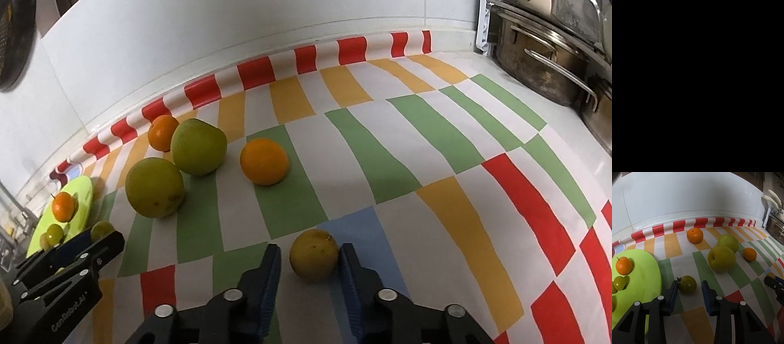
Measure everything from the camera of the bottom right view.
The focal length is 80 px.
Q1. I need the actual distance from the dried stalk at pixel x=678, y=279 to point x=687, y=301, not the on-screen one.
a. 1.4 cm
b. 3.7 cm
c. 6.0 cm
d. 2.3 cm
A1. b

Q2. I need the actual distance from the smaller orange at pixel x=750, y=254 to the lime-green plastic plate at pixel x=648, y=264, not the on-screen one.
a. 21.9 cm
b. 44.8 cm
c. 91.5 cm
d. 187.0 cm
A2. a

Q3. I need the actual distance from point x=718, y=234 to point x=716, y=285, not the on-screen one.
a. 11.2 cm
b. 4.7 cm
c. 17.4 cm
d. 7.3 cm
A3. c

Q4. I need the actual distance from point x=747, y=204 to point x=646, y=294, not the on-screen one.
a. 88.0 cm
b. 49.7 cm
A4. b

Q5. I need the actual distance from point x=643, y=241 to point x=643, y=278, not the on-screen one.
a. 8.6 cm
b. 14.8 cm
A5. b

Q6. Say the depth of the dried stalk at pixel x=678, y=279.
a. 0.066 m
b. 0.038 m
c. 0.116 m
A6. c

